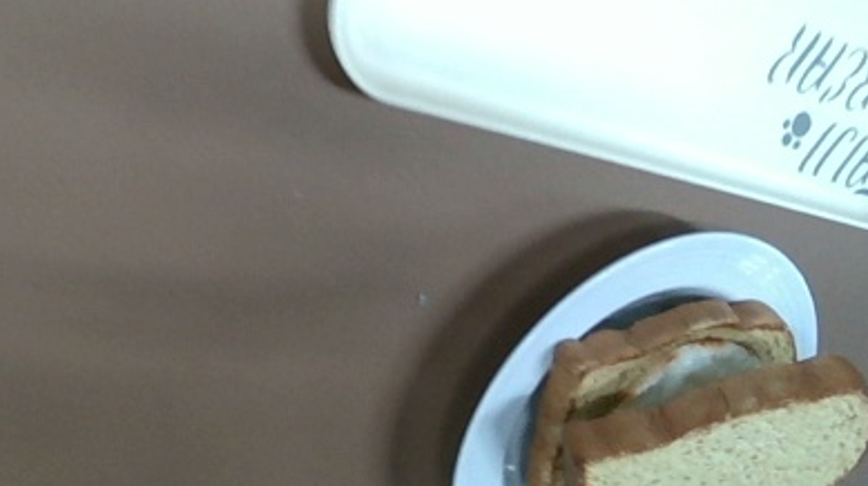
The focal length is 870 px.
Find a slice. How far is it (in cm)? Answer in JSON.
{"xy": [695, 344], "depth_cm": 39.4}
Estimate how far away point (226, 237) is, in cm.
33.6
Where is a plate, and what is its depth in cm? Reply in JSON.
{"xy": [695, 266], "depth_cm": 39.6}
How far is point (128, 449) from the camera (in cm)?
35.6
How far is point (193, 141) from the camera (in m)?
0.32
